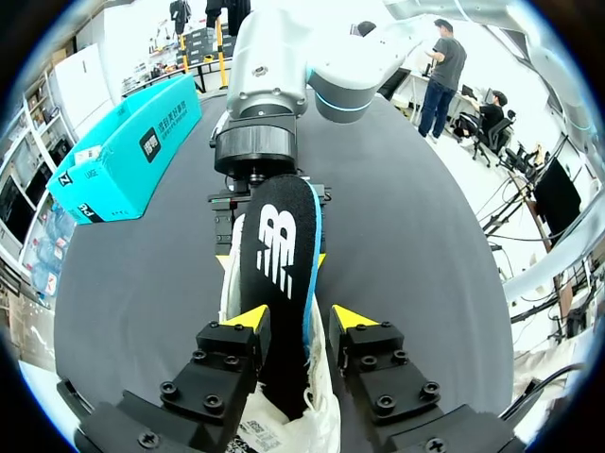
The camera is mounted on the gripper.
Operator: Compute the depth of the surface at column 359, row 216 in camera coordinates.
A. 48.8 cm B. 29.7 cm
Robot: B
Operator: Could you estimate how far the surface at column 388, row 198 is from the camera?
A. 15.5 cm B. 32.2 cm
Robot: B
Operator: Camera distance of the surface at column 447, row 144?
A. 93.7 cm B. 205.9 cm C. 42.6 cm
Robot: B
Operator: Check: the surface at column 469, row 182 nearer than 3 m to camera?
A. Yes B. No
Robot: A
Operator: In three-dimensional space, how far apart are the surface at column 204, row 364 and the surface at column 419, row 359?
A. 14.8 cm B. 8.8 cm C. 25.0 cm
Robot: C
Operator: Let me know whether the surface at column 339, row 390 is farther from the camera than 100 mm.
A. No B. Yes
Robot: B
